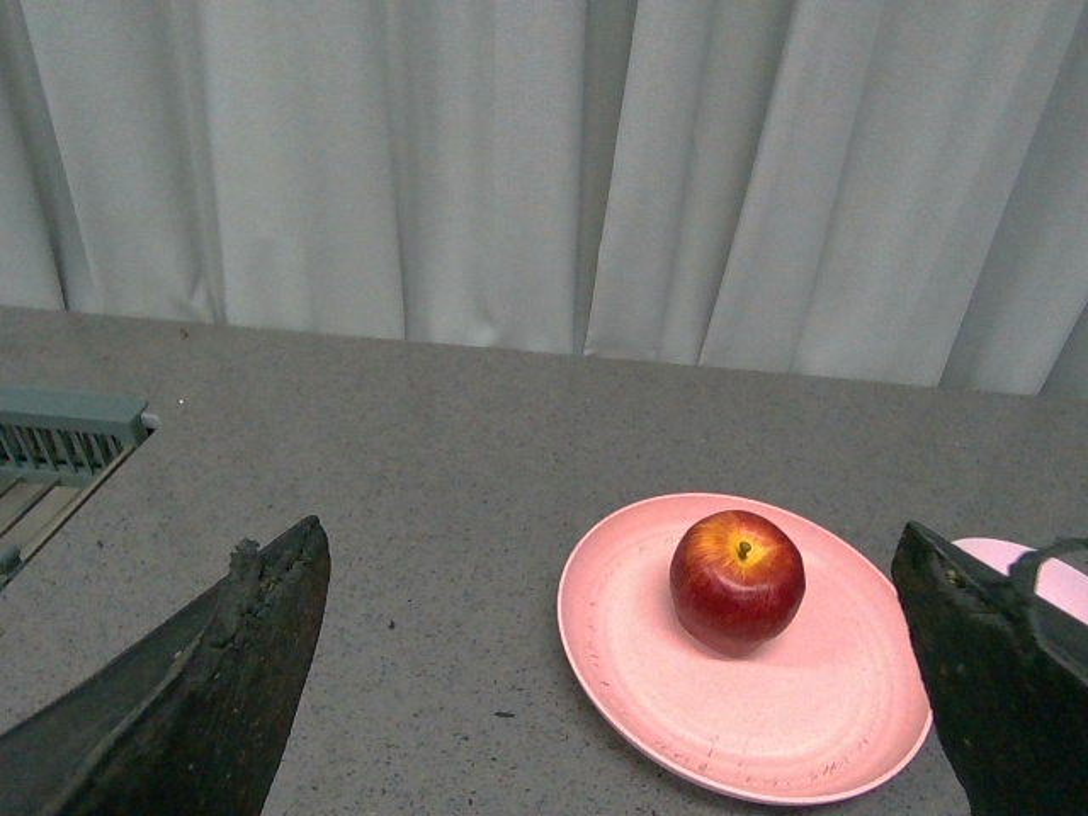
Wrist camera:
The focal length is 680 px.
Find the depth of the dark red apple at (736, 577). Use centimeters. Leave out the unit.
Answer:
39.1
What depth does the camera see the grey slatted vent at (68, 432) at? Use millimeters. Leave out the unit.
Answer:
606
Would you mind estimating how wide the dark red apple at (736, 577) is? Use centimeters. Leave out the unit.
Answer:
7.8
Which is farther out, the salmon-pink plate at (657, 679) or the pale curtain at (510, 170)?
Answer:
pale curtain
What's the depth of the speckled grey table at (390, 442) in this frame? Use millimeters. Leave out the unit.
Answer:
598
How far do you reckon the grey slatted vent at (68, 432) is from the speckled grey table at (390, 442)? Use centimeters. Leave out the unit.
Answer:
29.3
